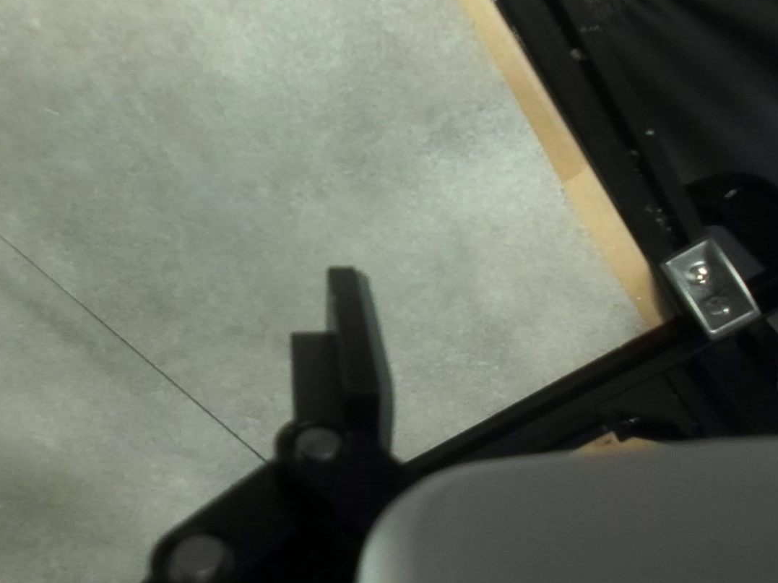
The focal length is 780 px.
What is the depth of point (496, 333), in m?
0.299
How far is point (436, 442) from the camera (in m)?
0.331
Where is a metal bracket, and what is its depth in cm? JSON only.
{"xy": [709, 284], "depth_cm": 28.2}
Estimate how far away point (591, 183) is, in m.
0.266
